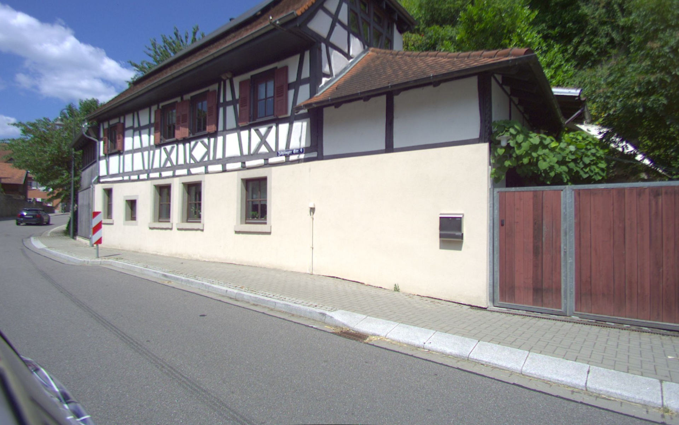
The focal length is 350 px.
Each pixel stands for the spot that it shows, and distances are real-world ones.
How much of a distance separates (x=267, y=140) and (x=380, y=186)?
3552mm

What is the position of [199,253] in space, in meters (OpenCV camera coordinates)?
(-3.89, 1.18, 10.20)

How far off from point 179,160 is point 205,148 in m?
1.47

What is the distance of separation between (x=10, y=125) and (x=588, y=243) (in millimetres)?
25489

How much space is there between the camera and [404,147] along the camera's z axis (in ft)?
22.2

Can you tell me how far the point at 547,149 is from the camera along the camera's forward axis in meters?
5.48

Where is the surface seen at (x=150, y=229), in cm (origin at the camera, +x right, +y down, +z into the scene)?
(-617, 59, 1181)

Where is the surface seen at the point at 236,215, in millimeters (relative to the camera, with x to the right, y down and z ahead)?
(-2592, 104, 9390)

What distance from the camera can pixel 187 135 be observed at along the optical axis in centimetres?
1102

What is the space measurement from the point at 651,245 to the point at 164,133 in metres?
12.7

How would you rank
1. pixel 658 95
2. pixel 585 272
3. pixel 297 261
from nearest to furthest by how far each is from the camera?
1. pixel 585 272
2. pixel 658 95
3. pixel 297 261

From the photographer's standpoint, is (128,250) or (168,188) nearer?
(168,188)

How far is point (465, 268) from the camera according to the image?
19.3ft

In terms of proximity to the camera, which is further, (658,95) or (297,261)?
(297,261)

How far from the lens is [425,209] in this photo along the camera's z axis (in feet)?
20.7

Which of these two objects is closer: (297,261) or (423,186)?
(423,186)

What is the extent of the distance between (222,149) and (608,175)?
10043 mm

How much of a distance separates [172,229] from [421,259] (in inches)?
320

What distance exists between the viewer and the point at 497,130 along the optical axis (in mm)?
5985

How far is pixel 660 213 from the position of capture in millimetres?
4661

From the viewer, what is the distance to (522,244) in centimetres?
559

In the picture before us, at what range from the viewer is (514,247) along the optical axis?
5.64 m

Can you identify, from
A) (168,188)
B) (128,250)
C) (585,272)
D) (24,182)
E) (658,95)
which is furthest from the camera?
(24,182)
